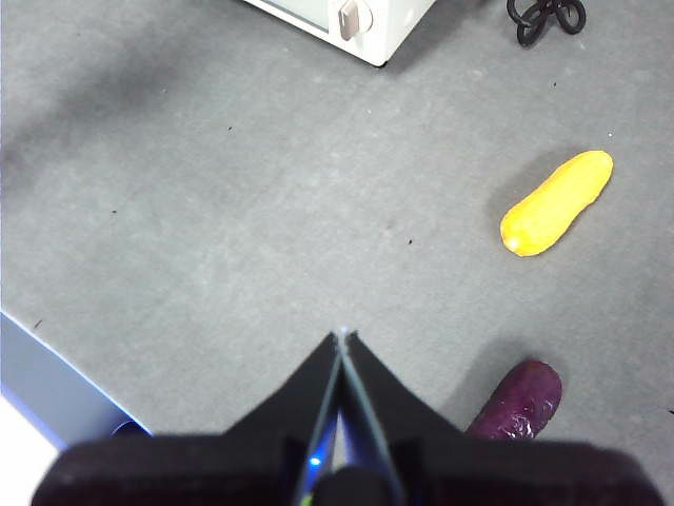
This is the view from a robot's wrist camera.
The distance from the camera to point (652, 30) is 20.8 inches.
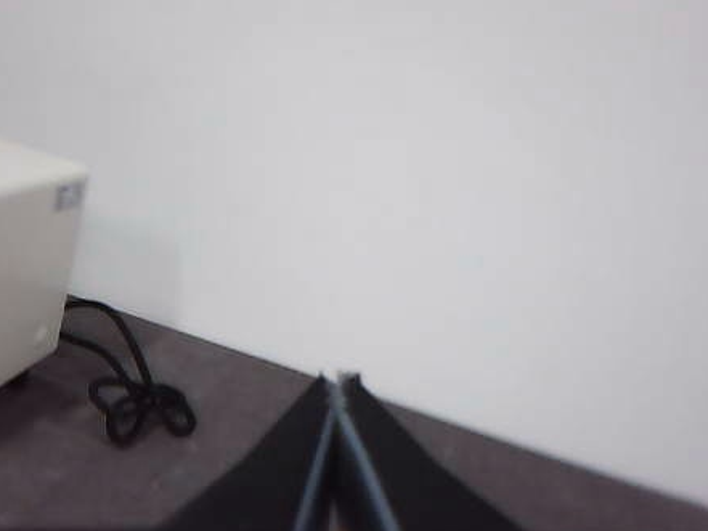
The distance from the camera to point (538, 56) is 27.8 inches.
